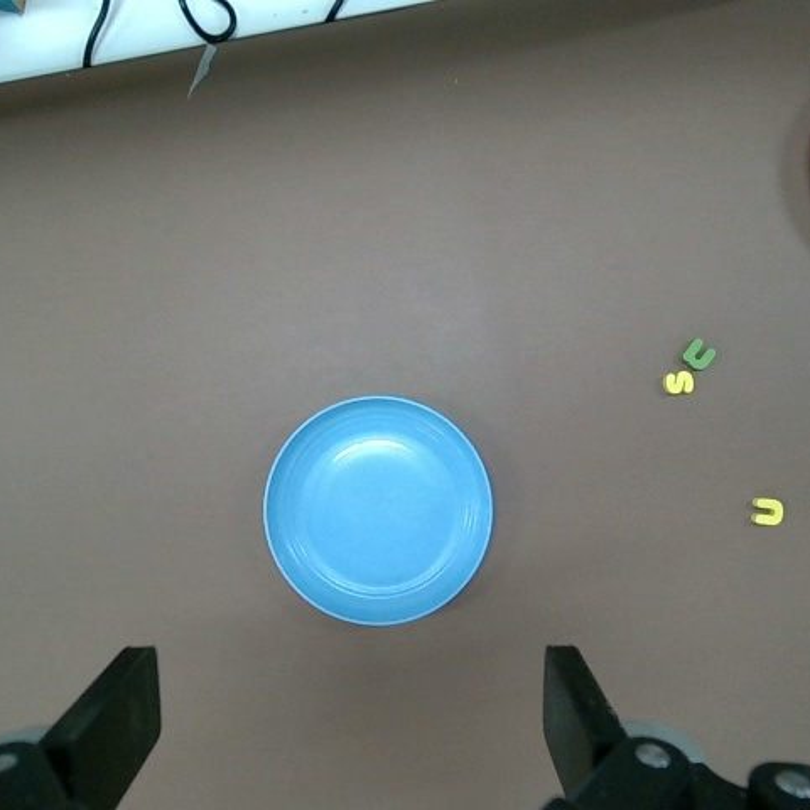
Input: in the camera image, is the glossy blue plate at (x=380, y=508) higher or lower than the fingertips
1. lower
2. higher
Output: 2. higher
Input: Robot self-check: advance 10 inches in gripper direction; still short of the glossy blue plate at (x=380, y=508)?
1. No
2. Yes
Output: 2. Yes
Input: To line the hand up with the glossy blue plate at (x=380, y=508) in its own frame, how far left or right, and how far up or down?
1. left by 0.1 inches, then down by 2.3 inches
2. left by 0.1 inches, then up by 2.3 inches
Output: 1. left by 0.1 inches, then down by 2.3 inches
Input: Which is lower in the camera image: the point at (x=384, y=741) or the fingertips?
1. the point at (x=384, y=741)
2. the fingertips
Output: 1. the point at (x=384, y=741)
